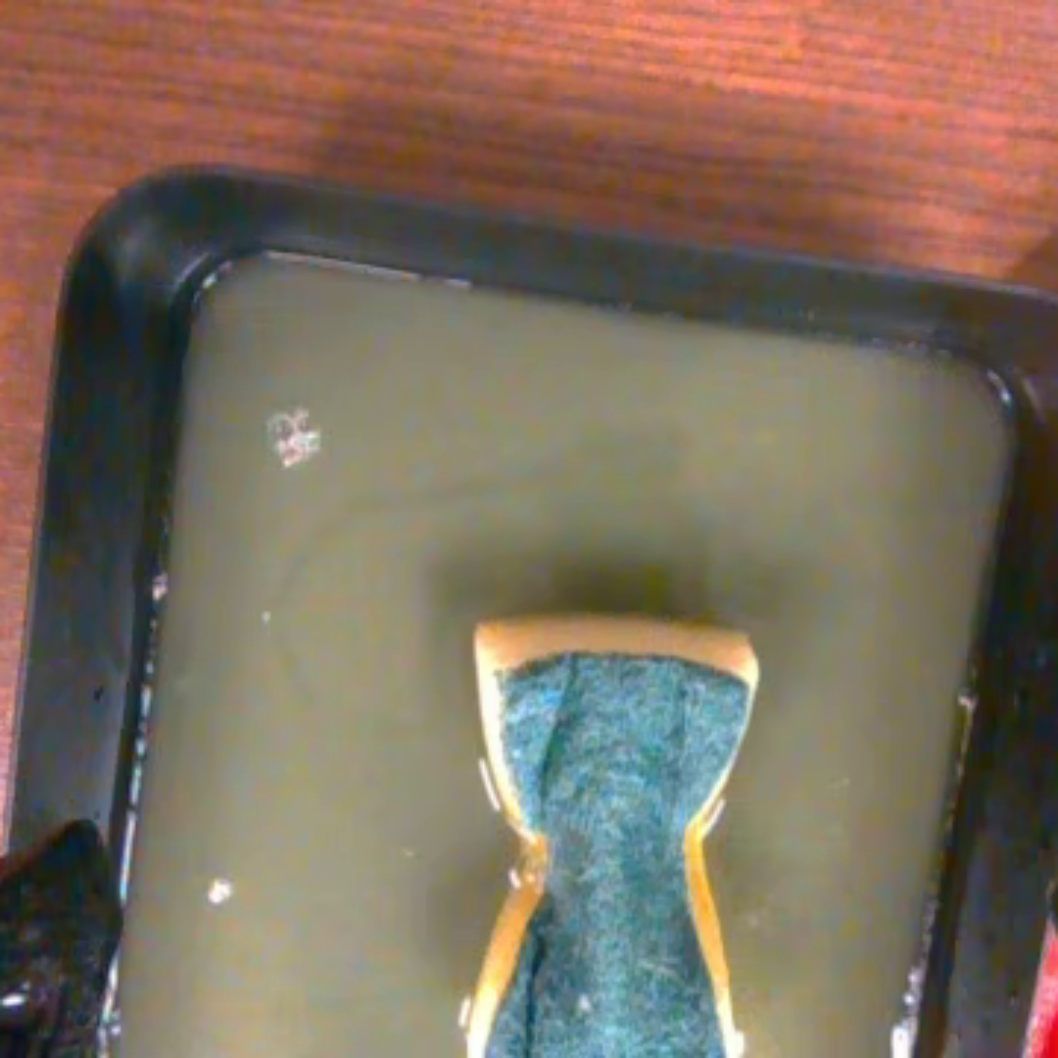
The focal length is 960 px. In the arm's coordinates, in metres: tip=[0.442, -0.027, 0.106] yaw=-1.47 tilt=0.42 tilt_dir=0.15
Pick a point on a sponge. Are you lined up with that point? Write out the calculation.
Sponge: pixel (612, 692)
Going straight down, the gripper lands at: (598, 699)
Gap right in the image ≈ 0.002 m
Gap up in the image ≈ 0.002 m
Image right, in the arm's axes = (cos(yaw), sin(yaw)) = (cos(-1.47), sin(-1.47)) = (0.101, -0.995)
Image up, in the arm's axes = (-sin(yaw), cos(yaw)) = (0.995, 0.101)
Move = gap right × image right + gap up × image up = 0.002 × (0.101, -0.995) + 0.002 × (0.995, 0.101) = (0.002, -0.002) m
New position = tip + move = (0.442, -0.027) + (0.002, -0.002) = (0.444, -0.029) m
Length of the move = √(0.002² + (-0.002)²) = 0.003 m
Lined up (within 0.02 m)? 0.003 < 0.02, so yes
